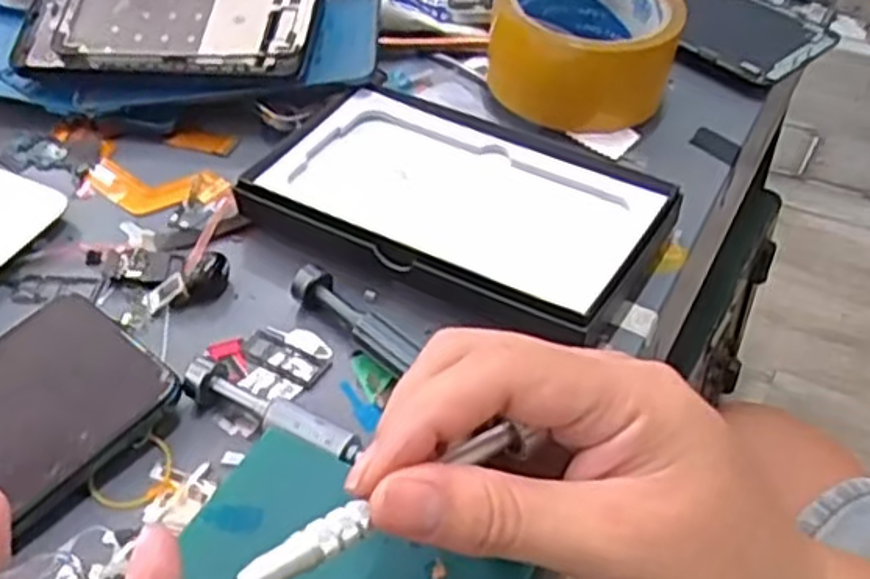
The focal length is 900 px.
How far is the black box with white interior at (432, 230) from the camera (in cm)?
40.7
